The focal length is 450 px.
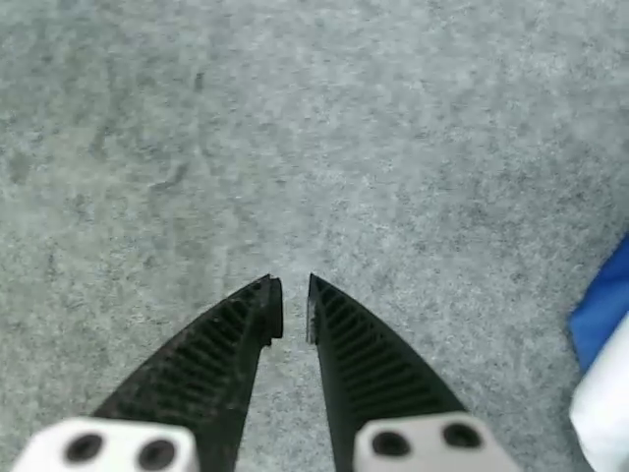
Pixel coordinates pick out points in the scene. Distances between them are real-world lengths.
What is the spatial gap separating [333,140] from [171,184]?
77mm

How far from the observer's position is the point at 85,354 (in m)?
0.230

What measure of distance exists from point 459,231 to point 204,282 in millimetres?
122

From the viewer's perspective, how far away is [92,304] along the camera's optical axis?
22.2 cm

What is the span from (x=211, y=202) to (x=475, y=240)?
0.122 metres

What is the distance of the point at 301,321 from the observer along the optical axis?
0.217 meters

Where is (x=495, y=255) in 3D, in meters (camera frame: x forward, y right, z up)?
(0.204, 0.085, -0.012)

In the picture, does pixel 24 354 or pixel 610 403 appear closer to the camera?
pixel 610 403

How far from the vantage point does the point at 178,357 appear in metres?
0.097

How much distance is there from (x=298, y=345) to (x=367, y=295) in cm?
4.3

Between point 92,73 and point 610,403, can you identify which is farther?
point 92,73

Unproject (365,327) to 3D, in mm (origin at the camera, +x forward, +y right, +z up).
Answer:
(111, 14, -24)

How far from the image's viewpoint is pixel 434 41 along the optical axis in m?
0.188

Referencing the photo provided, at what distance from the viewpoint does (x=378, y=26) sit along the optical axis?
188 millimetres

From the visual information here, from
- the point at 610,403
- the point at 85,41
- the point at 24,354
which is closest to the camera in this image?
the point at 610,403

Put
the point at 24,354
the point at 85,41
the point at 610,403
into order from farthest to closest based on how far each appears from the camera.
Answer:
the point at 24,354 → the point at 85,41 → the point at 610,403

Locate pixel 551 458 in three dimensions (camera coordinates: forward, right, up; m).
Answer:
(0.222, 0.121, -0.114)

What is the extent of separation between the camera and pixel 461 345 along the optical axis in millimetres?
214

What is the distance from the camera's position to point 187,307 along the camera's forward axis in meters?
0.220

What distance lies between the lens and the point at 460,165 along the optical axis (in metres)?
0.197

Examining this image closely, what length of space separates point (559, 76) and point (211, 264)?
173mm

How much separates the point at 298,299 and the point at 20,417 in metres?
0.168
